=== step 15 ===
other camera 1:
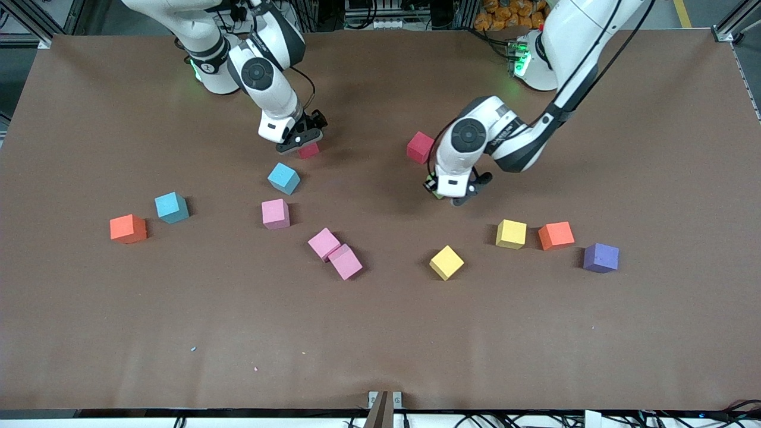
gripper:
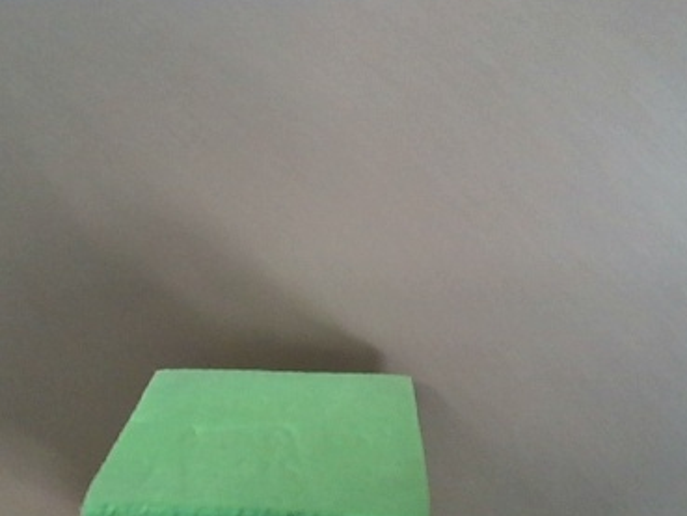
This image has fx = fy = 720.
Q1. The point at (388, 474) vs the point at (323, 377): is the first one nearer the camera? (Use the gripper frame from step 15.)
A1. yes

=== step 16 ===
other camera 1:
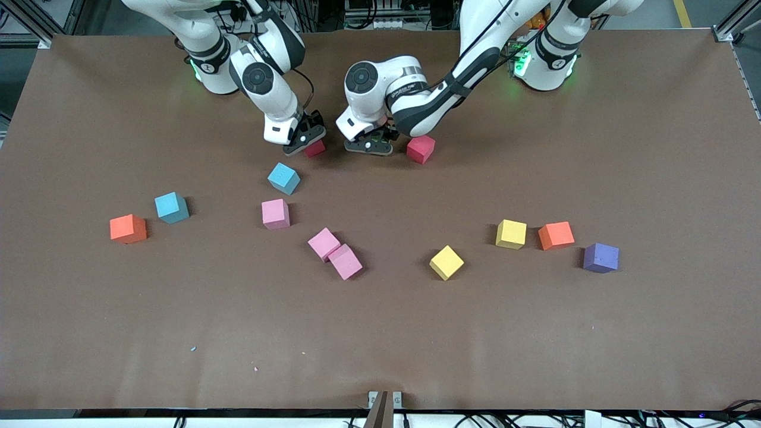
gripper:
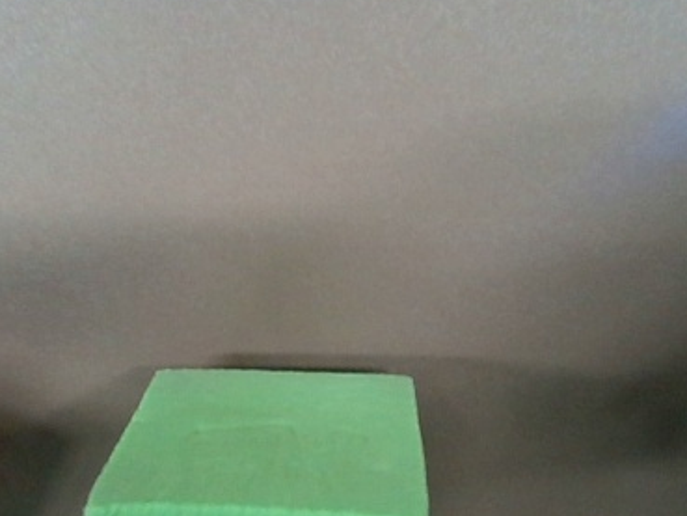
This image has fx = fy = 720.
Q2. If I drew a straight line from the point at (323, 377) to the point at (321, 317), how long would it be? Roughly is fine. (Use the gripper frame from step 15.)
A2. approx. 2 centimetres

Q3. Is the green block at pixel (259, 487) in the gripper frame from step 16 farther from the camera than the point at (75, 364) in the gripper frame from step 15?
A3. no

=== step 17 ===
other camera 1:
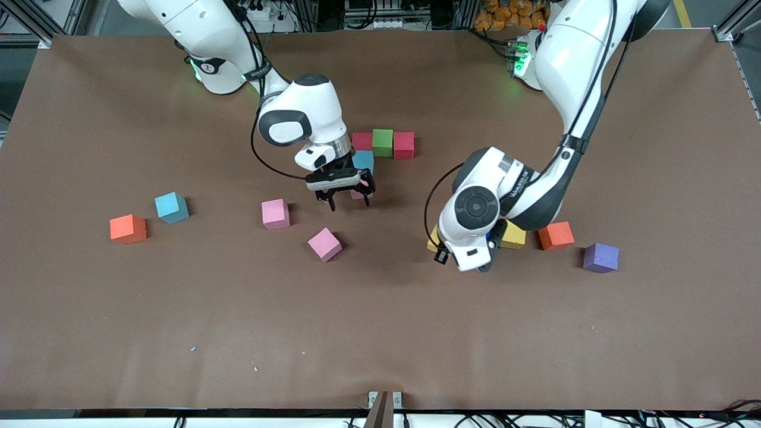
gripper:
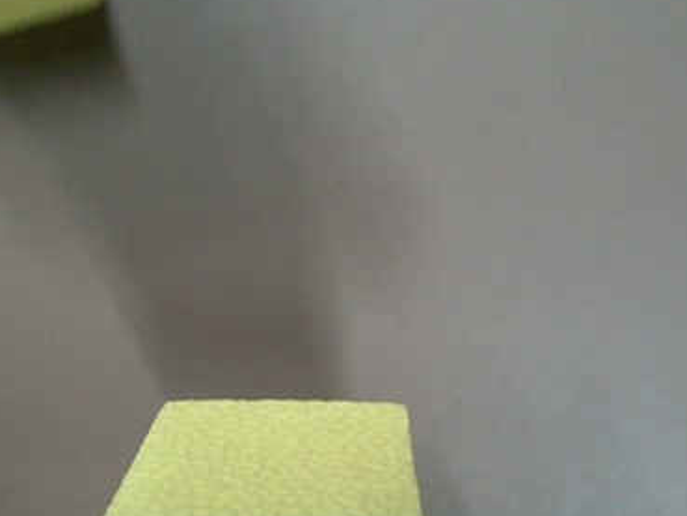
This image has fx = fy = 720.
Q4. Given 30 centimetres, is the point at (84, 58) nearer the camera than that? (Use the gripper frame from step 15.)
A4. yes

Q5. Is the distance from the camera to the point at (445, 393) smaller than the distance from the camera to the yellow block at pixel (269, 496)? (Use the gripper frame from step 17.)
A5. no

